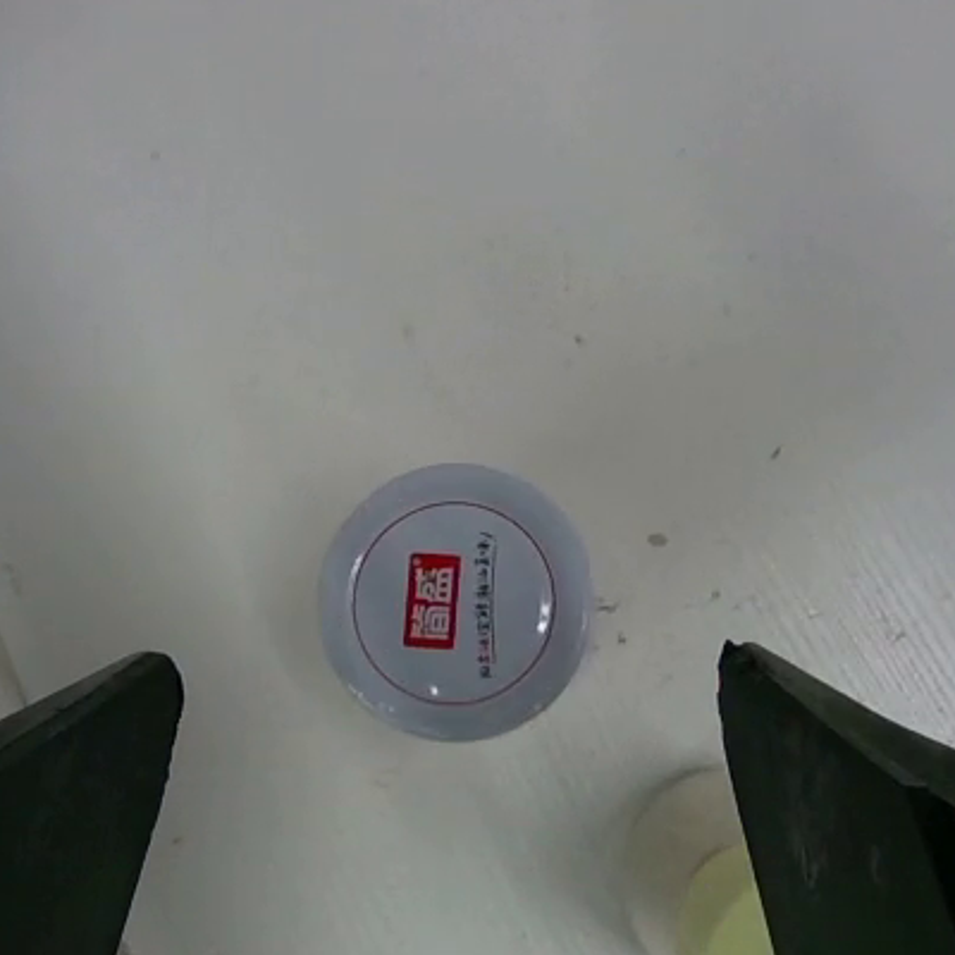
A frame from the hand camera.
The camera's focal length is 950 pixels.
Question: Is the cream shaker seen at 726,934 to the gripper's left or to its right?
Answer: Right.

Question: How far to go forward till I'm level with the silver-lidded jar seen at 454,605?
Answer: Approximately 4.2 centimeters.

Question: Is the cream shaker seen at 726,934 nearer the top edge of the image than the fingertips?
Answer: No.

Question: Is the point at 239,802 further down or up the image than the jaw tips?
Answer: Down.

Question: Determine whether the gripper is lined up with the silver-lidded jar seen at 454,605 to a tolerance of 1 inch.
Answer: No.

